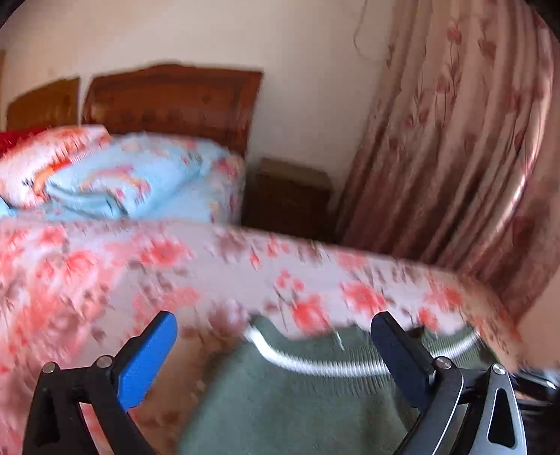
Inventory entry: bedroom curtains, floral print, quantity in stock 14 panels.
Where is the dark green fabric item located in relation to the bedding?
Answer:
The dark green fabric item is lying on top of the bedding.
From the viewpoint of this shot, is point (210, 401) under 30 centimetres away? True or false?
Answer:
true
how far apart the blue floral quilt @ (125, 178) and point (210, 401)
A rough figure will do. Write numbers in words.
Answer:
seventy-one centimetres
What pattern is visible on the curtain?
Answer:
The curtain has a floral pattern.
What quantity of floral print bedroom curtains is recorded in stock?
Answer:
The recorded quantity in stock is 14 panels.
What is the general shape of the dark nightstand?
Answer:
Box-shaped
